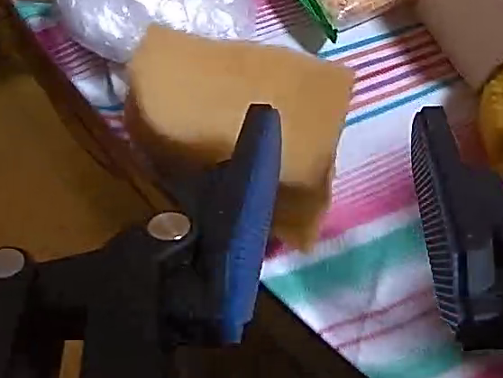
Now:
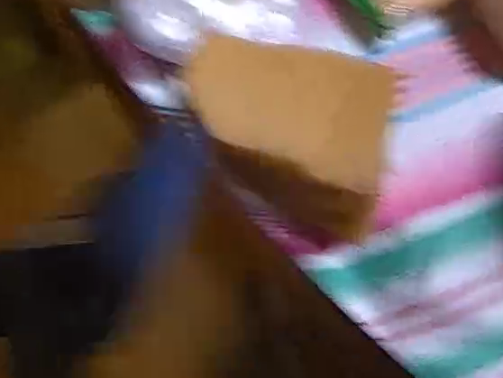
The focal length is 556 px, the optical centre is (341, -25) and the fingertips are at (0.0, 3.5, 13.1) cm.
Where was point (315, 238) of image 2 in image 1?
[262, 243]
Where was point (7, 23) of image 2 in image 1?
out of view
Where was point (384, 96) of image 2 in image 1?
[333, 99]
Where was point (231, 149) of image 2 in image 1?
[179, 156]
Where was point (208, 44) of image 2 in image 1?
[150, 41]
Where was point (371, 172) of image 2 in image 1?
[321, 177]
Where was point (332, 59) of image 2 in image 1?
[286, 65]
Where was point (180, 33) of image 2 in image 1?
[122, 29]
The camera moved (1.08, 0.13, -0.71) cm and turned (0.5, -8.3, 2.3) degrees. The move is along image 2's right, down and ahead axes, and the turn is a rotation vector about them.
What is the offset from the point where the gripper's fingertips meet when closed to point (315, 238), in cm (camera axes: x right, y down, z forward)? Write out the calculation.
Same point in image 1: (262, 243)
Lens distortion: too large to triangulate
Depth: about 18.6 cm
Right of the camera: about -0.9 cm
Down from the camera: about 9.6 cm
From the fingertips = (right, down, depth) - fingertips = (-0.9, 9.6, 18.6) - (0.0, 3.5, 13.1) = (-0.9, 6.1, 5.5) cm
Between the fingers? no
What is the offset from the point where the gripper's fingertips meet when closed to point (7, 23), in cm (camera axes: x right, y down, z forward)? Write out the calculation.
Same point in image 1: out of view, so can't triangulate
Depth: about 20.3 cm
Right of the camera: about -14.1 cm
Down from the camera: about 2.0 cm
From the fingertips = (right, down, depth) - fingertips = (-14.1, 2.0, 20.3) - (0.0, 3.5, 13.1) = (-14.1, -1.5, 7.2) cm
Between the fingers? no
